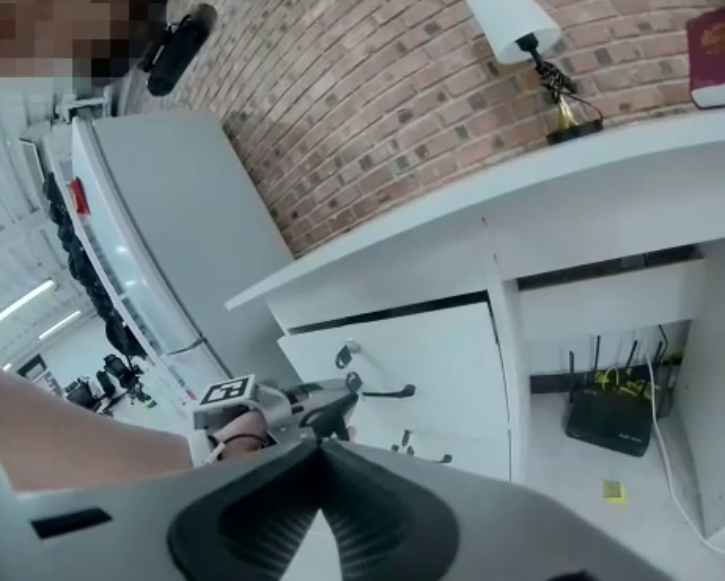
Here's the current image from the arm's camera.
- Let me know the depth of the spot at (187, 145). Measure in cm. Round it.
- 66 cm
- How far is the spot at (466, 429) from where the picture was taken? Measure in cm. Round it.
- 29 cm
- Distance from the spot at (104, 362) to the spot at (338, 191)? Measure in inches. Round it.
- 231 in
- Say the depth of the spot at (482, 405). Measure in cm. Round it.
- 26 cm
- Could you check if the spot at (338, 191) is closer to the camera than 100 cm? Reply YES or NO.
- YES
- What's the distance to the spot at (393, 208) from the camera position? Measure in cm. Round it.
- 75 cm
